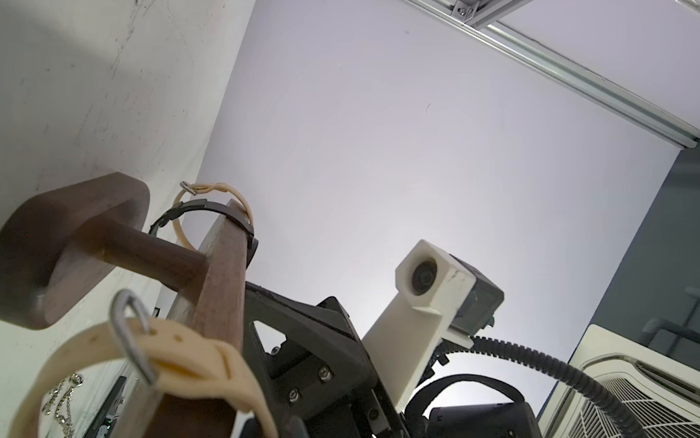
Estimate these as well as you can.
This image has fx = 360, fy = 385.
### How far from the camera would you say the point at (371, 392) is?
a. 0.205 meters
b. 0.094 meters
a

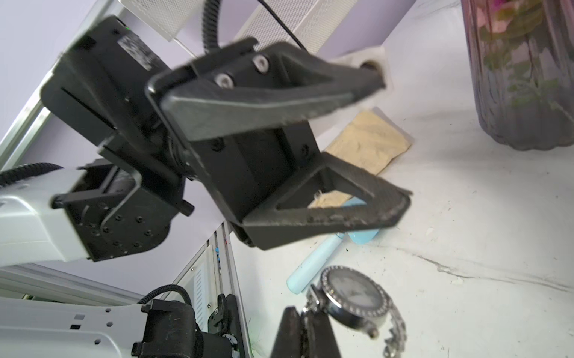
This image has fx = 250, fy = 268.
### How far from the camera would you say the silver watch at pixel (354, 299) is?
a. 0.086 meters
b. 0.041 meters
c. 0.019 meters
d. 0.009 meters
a

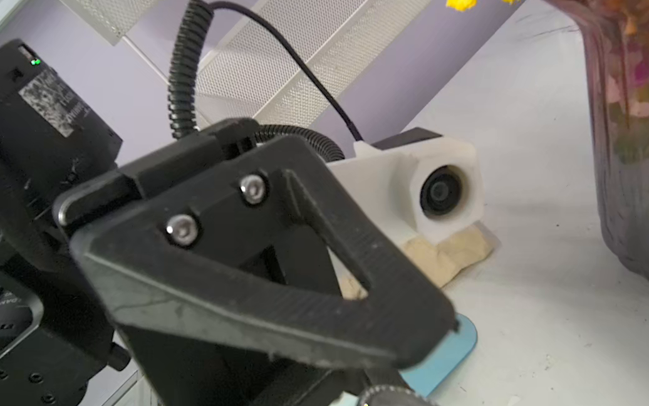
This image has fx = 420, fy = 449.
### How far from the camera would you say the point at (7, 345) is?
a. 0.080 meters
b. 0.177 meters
b

